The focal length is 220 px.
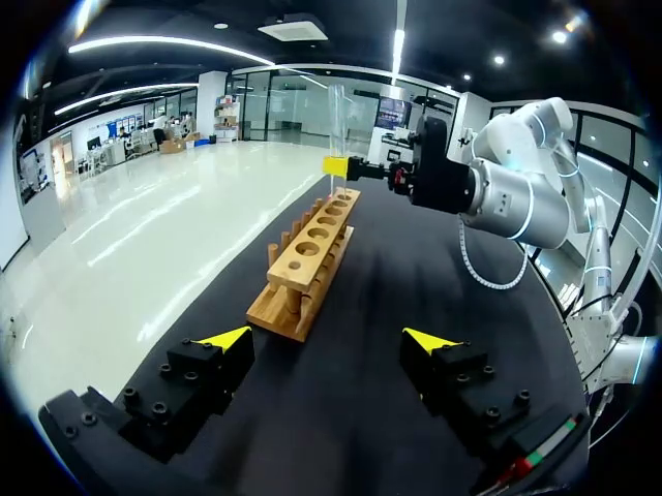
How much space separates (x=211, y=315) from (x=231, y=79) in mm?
7166

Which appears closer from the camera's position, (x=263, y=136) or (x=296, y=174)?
(x=296, y=174)

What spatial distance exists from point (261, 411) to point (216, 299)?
151 millimetres

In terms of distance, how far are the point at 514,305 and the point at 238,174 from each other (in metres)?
3.81

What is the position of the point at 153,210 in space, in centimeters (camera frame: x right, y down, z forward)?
(-234.4, -54.1, 202.9)

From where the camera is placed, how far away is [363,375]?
0.19 meters

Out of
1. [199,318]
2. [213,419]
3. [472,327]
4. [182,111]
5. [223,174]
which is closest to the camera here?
[213,419]

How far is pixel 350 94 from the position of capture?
4672 mm

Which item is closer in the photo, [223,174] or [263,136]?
[223,174]

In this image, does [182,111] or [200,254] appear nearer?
[200,254]

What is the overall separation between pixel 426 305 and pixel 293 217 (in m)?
0.31

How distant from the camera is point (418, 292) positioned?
30.2cm

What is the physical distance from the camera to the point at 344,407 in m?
0.16

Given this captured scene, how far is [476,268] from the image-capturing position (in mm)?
377

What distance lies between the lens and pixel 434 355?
8.1 cm

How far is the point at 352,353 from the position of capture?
21.0 centimetres

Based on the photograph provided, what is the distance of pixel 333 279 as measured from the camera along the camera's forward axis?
304 millimetres

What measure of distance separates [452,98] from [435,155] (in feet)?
20.30

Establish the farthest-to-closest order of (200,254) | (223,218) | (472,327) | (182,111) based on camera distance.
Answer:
(182,111) > (223,218) > (200,254) > (472,327)

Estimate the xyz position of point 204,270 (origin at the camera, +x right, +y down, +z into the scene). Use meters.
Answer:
(-0.970, 0.132, 1.391)

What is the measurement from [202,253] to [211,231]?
348 millimetres

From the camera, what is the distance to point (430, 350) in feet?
0.29

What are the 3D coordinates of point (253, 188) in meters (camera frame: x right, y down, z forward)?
(-1.144, -0.888, 2.794)
